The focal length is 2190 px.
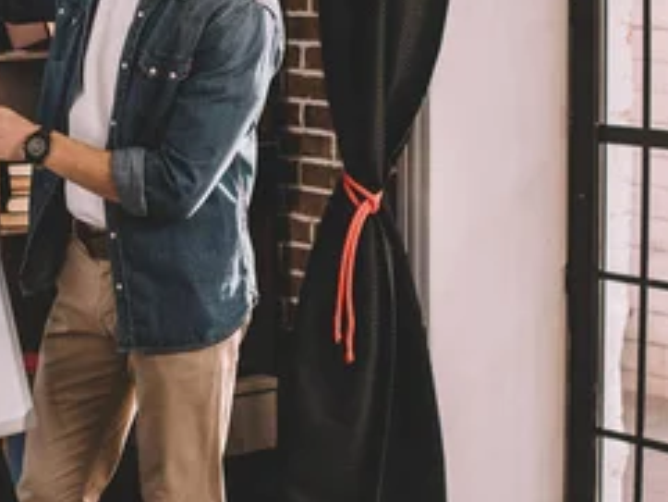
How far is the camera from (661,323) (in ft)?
17.1

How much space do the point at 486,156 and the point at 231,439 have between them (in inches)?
37.3

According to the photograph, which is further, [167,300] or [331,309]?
[331,309]

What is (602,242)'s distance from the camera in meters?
5.32

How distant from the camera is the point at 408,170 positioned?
5.14 meters

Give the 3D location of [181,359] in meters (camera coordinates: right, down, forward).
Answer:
(-0.28, 0.20, 4.04)

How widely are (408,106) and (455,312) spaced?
0.53 meters

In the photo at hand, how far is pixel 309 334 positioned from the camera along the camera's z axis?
507 cm

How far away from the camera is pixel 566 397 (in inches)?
214

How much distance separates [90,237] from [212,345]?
312 millimetres

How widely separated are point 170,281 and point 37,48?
1265 mm

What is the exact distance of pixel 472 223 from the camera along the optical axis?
5.20 m

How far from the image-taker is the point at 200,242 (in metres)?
4.06

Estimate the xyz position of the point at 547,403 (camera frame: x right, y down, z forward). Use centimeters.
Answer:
(52, 37, 541)

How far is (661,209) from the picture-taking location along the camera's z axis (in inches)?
204

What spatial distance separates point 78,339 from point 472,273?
1357 mm

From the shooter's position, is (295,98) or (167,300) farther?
(295,98)

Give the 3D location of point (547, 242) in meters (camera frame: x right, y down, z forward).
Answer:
(0.52, -0.02, 5.36)

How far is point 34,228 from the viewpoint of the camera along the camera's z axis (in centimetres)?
416

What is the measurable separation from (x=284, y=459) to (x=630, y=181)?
1051 millimetres

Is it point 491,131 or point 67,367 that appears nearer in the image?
point 67,367
